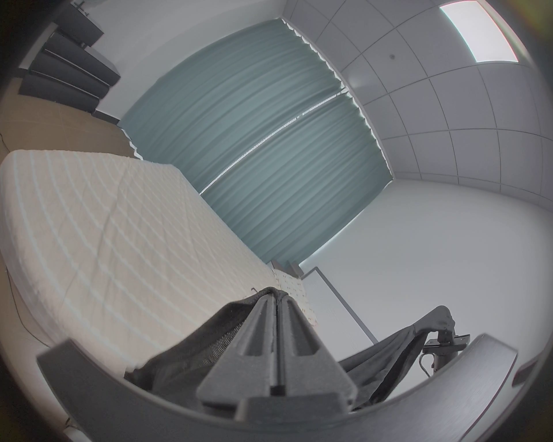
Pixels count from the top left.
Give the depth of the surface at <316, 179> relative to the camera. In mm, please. 1940 millimeters
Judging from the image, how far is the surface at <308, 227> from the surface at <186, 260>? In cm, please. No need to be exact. 174 centimeters
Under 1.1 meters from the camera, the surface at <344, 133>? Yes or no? No
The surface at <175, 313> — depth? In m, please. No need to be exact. 0.38 meters
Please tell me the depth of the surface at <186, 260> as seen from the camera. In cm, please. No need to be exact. 62 centimeters
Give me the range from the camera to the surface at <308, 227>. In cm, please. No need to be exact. 212 centimeters
